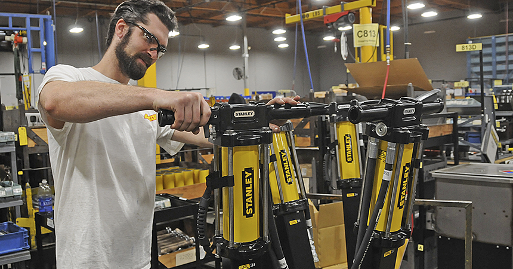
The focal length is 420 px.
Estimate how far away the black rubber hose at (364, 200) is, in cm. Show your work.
Edges: (370, 157), (357, 252)
Physical size: about 31.1 cm
Size in pixels = sqrt((370 - 357)^2 + (252 - 157)^2) = 96 px
Distance from the camera = focal length * physical size / size in pixels = 420 * 31.1 / 96 = 136.1 cm
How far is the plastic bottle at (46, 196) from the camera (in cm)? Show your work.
Edges: (44, 179), (46, 212)
Physical size: about 28.4 cm
Size in pixels = sqrt((46 - 44)^2 + (212 - 179)^2) = 33 px
Distance from the camera = focal length * physical size / size in pixels = 420 * 28.4 / 33 = 361.5 cm
